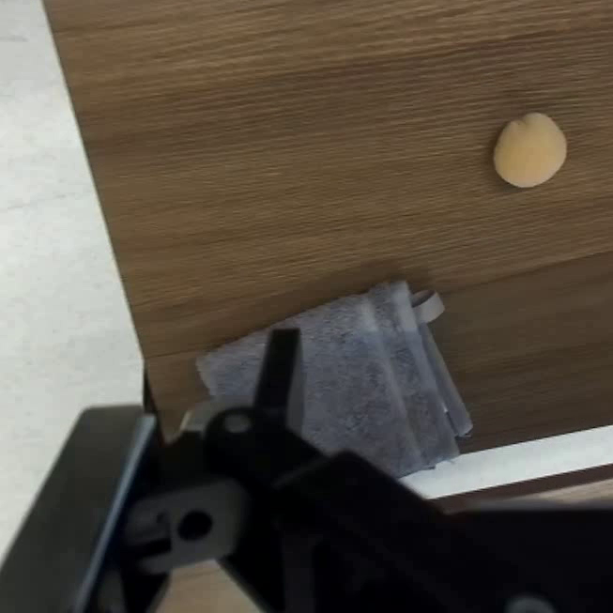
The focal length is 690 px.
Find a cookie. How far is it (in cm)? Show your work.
Location: (530, 150)
Endpoints: (492, 150), (567, 150)
Size in the image = 567 - 492 = 75 px
Actual size ≈ 5.6 cm
Distance from the camera = focal length × actual size / size in the image = 690 × 5.6 / 75 = 51.5 cm
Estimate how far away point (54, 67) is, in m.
1.193
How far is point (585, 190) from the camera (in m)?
0.560
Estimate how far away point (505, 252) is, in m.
0.571
